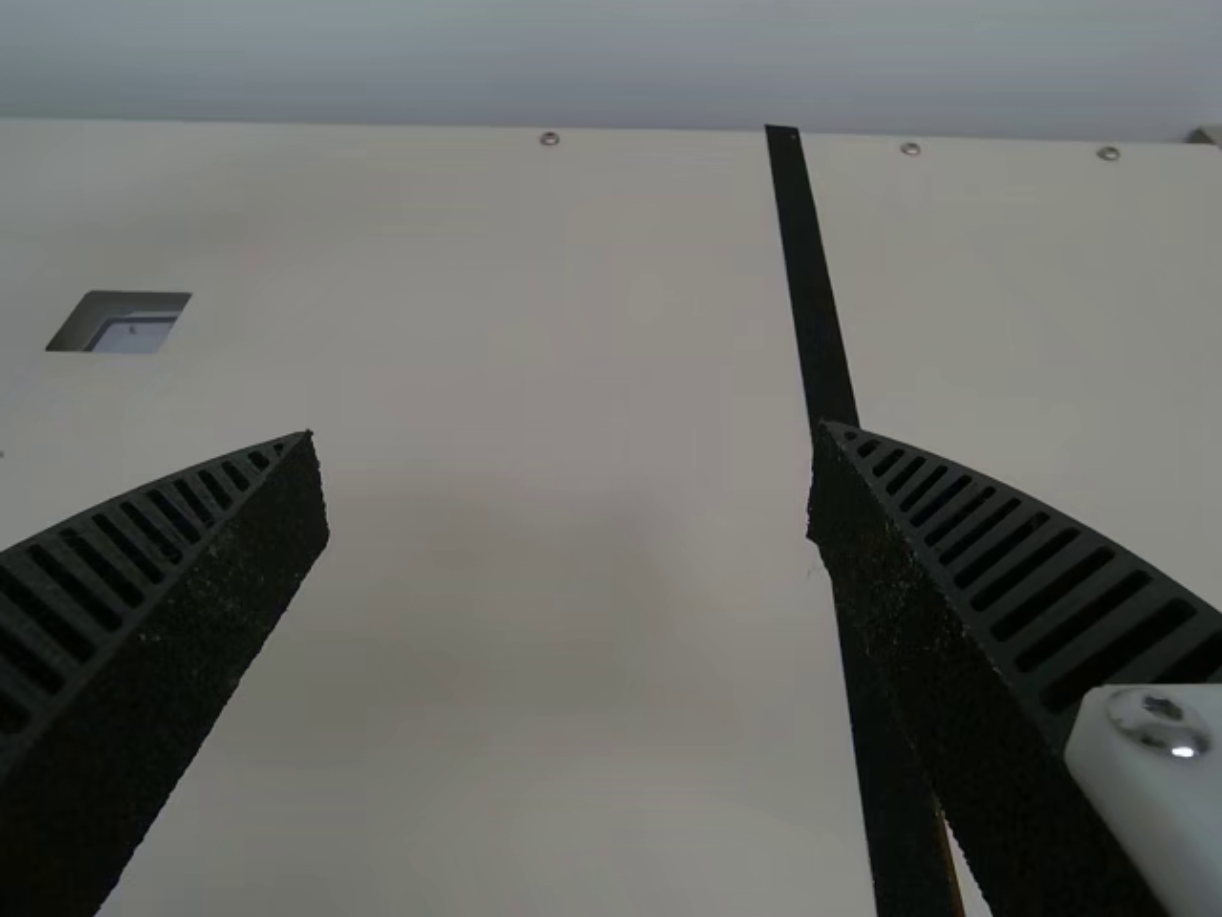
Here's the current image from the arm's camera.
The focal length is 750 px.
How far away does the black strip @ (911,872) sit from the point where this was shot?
242 mm
